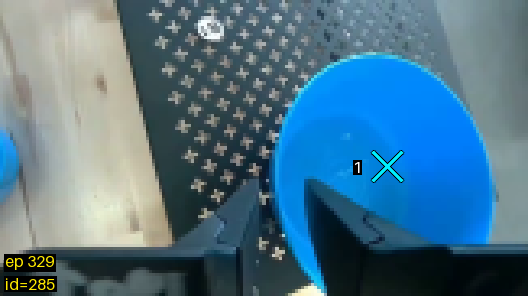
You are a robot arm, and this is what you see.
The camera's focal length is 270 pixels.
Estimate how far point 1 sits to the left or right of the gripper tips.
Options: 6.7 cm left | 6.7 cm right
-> 6.7 cm right
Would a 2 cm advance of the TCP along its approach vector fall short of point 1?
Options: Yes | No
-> Yes
